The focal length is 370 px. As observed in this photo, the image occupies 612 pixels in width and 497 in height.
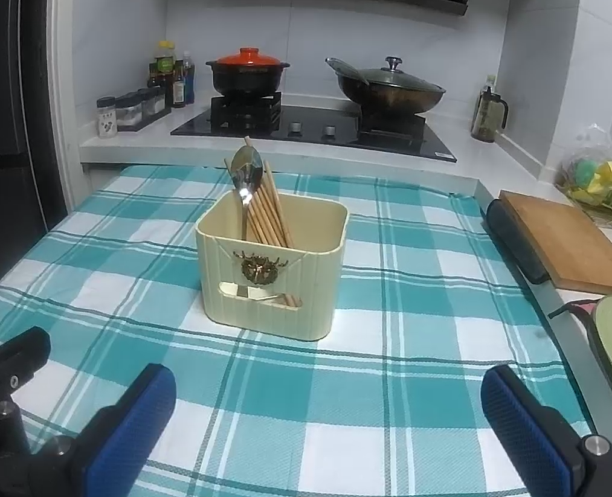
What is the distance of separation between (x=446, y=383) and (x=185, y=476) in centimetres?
28.7

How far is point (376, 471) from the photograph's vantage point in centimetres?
28.5

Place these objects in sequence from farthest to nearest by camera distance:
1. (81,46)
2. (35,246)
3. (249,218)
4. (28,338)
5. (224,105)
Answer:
(224,105)
(81,46)
(35,246)
(249,218)
(28,338)

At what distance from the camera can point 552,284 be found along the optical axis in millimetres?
441

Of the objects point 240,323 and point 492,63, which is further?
point 492,63

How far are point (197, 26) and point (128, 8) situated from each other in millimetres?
321

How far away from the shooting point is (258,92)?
0.995 meters

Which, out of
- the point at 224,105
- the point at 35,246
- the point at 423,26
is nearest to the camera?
the point at 35,246

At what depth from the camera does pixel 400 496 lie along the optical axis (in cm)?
26.2

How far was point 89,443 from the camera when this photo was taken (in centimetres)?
6.9

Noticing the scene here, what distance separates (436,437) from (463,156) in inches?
31.65

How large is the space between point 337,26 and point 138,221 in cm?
96.4

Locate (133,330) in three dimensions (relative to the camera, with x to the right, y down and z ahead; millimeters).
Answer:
(-211, 99, 411)

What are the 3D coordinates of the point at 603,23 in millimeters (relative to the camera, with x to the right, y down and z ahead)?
(744, -586, 579)

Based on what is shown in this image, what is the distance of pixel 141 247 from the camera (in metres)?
0.559

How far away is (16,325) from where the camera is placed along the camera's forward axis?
1.256ft

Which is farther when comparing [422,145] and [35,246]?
[422,145]

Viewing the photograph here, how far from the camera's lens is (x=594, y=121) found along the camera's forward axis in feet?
2.366

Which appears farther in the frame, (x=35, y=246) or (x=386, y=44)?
(x=386, y=44)

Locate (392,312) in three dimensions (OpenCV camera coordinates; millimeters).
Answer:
(112, 83, 469)

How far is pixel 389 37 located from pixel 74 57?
3.276 feet

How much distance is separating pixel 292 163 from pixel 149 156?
1.168 feet

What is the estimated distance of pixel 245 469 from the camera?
0.926 feet
